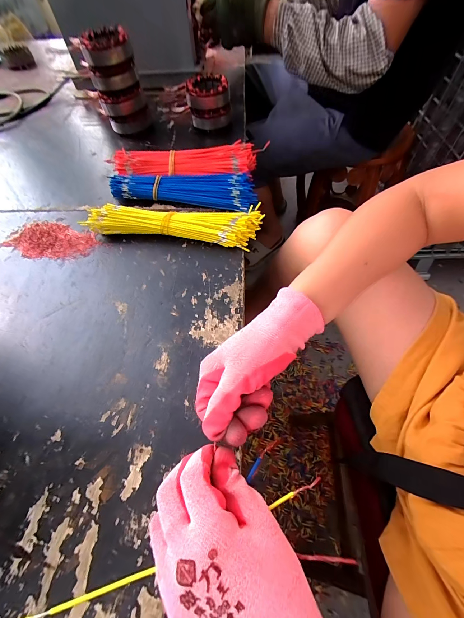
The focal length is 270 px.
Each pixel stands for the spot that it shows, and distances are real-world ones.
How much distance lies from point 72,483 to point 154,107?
74.2 centimetres

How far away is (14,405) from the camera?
0.300 meters

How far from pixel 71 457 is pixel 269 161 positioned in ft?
2.415

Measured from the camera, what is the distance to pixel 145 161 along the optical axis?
0.477 m

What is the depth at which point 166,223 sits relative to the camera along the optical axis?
1.315 ft

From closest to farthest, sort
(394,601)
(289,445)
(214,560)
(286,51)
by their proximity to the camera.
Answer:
1. (214,560)
2. (394,601)
3. (286,51)
4. (289,445)

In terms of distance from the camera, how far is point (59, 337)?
34.1 cm

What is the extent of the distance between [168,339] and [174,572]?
8.42 inches

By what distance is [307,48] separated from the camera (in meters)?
0.570

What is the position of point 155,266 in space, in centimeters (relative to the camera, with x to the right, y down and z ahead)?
(-11.3, -6.3, 39.3)

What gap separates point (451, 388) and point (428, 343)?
5.9cm

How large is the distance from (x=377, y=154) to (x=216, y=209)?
62.3 centimetres

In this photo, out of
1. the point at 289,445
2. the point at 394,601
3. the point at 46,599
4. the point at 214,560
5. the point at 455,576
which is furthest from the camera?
the point at 289,445

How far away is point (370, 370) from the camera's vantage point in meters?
0.399

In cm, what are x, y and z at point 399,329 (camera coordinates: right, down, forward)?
(22.7, 2.8, 36.2)

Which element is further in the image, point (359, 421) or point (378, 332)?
point (359, 421)

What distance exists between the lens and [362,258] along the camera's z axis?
0.258 meters

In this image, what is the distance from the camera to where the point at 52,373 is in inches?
12.48

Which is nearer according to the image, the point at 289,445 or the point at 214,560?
the point at 214,560

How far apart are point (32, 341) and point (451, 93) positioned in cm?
112.0

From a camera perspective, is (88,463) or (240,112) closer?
(88,463)

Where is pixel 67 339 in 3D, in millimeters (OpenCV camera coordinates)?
(-209, 38, 339)

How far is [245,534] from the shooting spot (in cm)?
16.6
